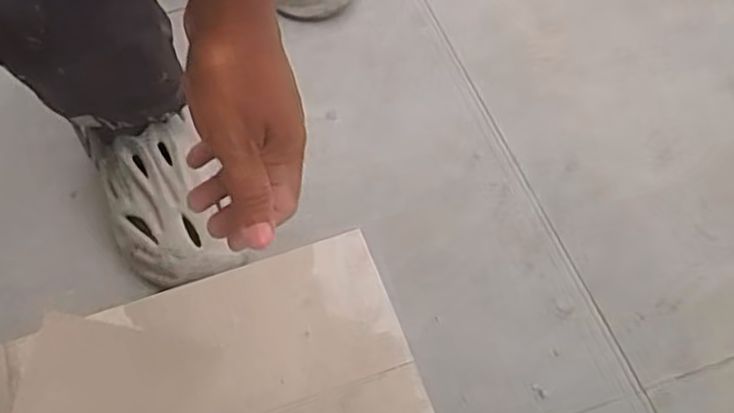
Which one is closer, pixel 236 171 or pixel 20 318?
pixel 236 171

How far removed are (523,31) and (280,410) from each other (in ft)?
1.779

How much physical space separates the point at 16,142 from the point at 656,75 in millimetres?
704

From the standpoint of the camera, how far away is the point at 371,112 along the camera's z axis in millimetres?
773

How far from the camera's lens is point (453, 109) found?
30.72 inches

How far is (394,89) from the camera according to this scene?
2.610ft

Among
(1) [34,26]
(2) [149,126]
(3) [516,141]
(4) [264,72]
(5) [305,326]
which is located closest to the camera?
(4) [264,72]

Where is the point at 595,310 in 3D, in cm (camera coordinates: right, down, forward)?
(20.9, 9.6, 66.4)

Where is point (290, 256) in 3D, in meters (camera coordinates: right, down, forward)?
(-0.063, 0.041, 0.575)

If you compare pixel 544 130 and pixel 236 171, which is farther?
pixel 544 130

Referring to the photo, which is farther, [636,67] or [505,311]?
[636,67]

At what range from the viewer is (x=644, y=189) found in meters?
0.725

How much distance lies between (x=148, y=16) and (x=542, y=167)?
1.350ft

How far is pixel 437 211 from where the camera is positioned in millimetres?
710

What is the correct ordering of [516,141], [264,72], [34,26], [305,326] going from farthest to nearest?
1. [516,141]
2. [305,326]
3. [34,26]
4. [264,72]

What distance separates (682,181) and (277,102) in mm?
522

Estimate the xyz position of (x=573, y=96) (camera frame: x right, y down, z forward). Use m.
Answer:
(0.224, -0.119, 0.797)

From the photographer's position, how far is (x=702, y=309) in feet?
2.168

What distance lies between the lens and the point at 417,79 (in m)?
0.805

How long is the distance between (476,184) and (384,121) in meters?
0.120

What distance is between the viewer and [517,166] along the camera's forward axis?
74.4 cm

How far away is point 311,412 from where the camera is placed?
518mm

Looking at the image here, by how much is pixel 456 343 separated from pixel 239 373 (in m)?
0.215
